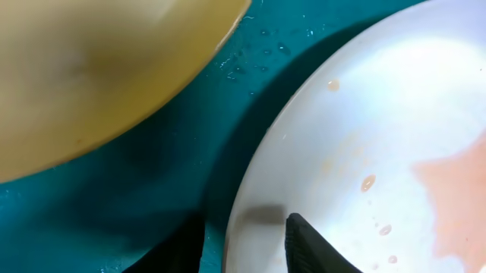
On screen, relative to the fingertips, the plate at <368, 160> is higher.
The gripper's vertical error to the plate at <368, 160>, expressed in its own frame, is 1.7 cm up.
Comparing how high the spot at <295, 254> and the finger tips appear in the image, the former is lower.
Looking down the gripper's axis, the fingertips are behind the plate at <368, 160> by 1.9 cm.
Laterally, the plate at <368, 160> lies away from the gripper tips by 5.4 cm right.
